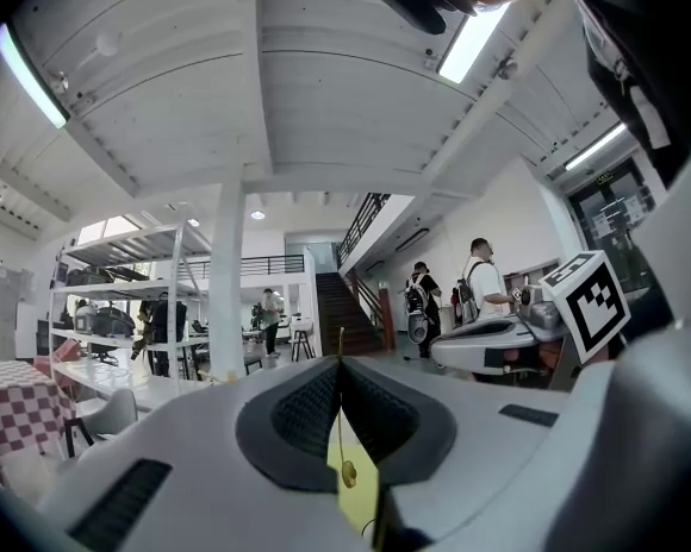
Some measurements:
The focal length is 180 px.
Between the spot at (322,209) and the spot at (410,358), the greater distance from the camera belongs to the spot at (322,209).
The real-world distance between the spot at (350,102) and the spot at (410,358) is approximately 3.36m.
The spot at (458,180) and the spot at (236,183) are 3.07m apart.
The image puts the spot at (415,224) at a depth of 3.73m.
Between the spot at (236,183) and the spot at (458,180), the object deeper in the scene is the spot at (458,180).
